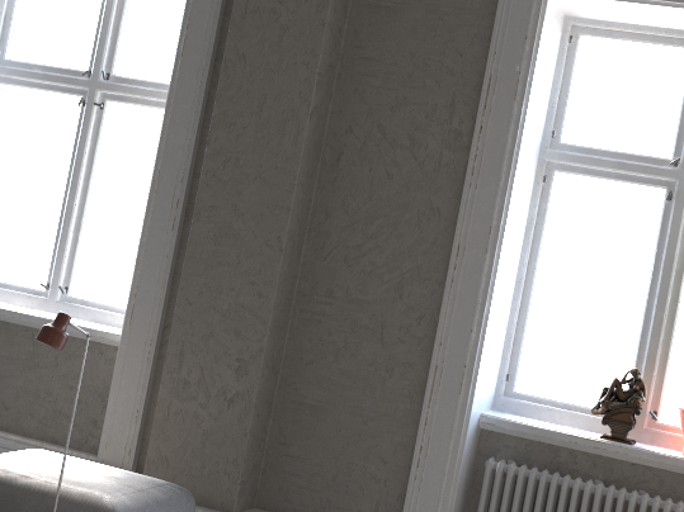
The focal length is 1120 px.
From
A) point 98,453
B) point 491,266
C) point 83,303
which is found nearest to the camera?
point 491,266

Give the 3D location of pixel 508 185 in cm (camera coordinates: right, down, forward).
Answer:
(71, -30, 478)

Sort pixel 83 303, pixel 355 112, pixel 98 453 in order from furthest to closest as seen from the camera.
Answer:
pixel 83 303 > pixel 98 453 > pixel 355 112

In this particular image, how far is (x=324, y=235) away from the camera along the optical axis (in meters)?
5.11

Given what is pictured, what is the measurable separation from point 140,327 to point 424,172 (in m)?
1.54

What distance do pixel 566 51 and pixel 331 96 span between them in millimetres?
1106

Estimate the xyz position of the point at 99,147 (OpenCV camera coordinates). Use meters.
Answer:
(-1.25, -0.57, 6.06)

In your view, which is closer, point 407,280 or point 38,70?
point 407,280

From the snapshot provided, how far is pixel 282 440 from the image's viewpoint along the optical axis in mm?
5122

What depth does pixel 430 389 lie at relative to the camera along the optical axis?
4.85 metres

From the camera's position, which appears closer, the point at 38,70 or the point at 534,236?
the point at 534,236

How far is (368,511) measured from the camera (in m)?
4.95

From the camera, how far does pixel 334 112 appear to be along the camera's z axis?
5.13 meters

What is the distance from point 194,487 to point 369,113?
182 cm

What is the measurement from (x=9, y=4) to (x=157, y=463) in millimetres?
2742

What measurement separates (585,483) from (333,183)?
1.73 m

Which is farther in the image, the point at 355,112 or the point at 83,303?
the point at 83,303

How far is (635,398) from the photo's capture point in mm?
4749

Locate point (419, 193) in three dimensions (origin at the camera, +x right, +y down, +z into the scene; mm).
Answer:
(343, -277, 4953)

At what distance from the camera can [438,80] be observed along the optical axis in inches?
195

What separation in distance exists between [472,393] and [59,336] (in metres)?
1.78

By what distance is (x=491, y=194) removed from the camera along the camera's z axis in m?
4.80

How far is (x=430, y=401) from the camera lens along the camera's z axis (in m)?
4.84
